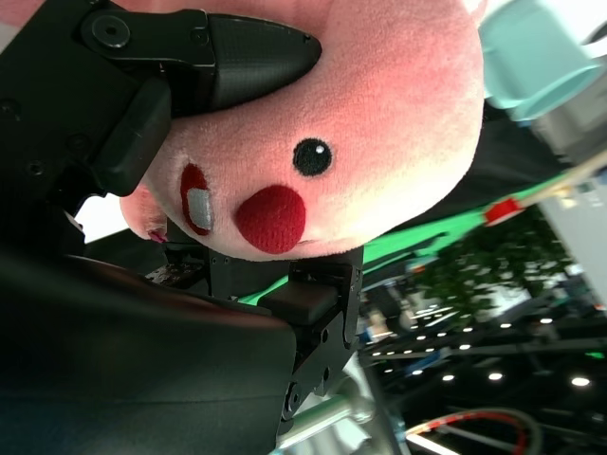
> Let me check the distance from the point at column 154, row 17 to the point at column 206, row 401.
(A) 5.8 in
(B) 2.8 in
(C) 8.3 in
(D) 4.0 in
(B)
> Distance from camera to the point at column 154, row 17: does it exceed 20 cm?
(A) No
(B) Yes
(A)
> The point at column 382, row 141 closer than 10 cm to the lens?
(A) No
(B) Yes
(B)
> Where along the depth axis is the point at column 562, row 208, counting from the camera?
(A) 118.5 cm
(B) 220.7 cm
(B)
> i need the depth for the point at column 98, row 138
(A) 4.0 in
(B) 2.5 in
(B)
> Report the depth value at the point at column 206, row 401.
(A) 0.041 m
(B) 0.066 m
(B)
